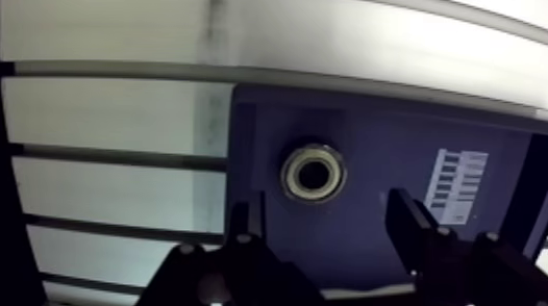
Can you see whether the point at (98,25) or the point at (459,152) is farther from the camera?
It would be the point at (459,152).
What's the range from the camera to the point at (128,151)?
Close to 22 centimeters.
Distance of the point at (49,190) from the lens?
Maybe 22 centimeters.
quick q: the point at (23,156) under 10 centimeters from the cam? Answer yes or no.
No
